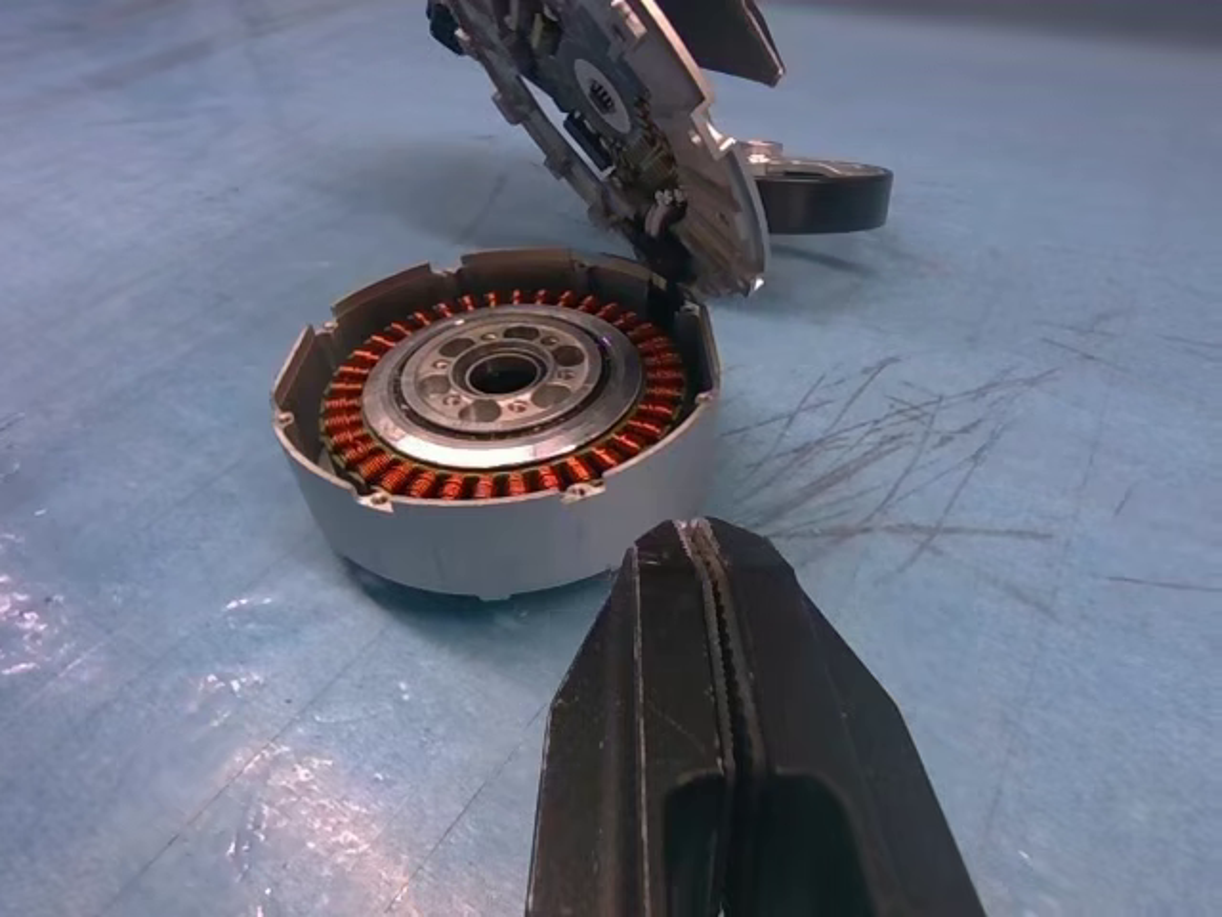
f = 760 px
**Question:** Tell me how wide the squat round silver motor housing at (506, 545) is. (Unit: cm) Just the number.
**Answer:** 8.5

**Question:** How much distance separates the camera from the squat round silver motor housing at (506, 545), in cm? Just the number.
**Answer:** 13.3

